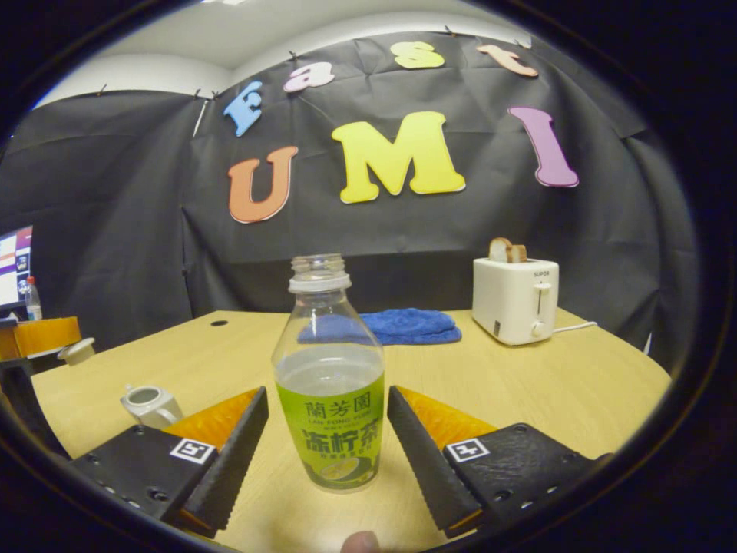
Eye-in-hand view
### Find the distance between the point at (386, 437) and the camera.
about 21 cm

### Compute the depth of the point at (149, 316) in camera coordinates.
about 69 cm

### Tell me the distance from the viewpoint to the point at (266, 276).
about 77 cm

### 100 cm — is the point at (424, 117) closer than that to the camera? (yes/no)
yes

